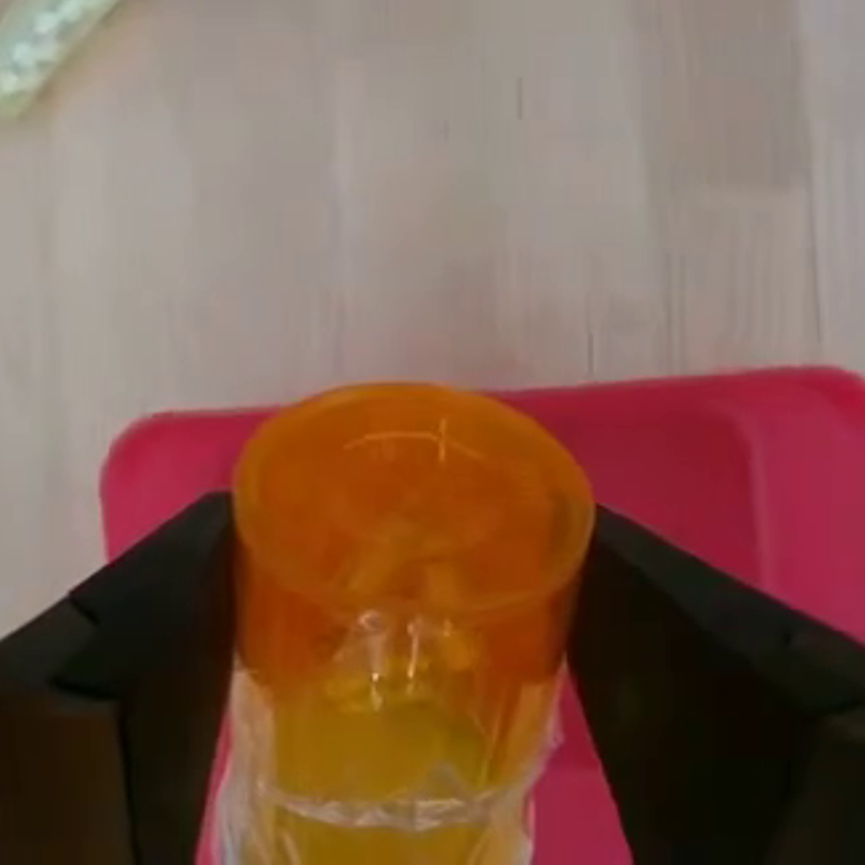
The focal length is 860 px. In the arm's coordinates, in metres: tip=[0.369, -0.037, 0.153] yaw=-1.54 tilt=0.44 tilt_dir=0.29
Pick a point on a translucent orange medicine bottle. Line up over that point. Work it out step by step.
Translucent orange medicine bottle: at (408, 602)
Where the gripper would land: (409, 545)
Error right in the image ≈ 0.000 m
Error up in the image ≈ -0.004 m
Image right, in the arm's axes = (cos(yaw), sin(yaw)) = (cos(-1.54), sin(-1.54)) = (0.031, -1.000)
Image up, in the arm's axes = (-sin(yaw), cos(yaw)) = (1.000, 0.031)
Move = error right × image right + error up × image up = 0.000 × (0.031, -1.000) + (-0.004) × (1.000, 0.031) = (-0.004, 0.000) m
New position = tip + move = (0.369, -0.037) + (-0.004, 0.000) = (0.365, -0.037) m
Length of the move = √((-0.004)² + 0.000²) = 0.004 m
Lined up already (within 0.02 m)? 0.004 < 0.02, so yes
